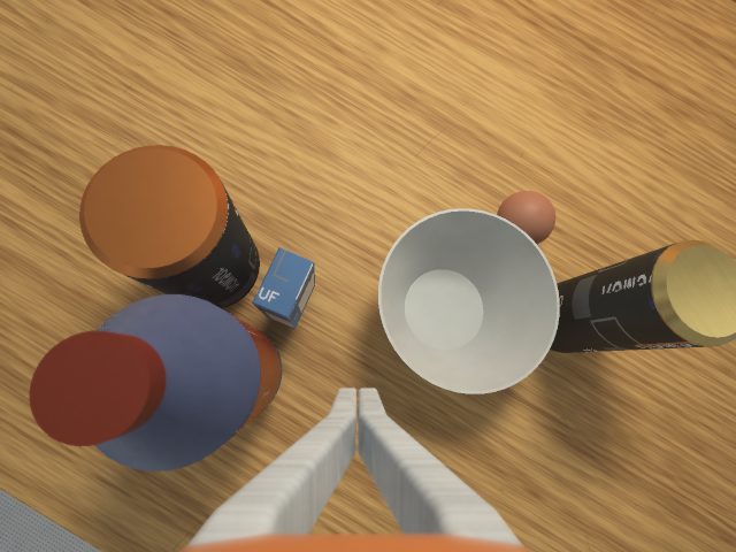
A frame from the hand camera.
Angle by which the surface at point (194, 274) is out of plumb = 0°
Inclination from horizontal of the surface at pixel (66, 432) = 0°
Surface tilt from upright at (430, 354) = 27°
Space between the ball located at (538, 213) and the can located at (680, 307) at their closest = 3 cm
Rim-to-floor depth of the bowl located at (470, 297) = 6 cm
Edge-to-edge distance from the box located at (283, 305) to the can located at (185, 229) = 2 cm
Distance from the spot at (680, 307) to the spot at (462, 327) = 14 cm
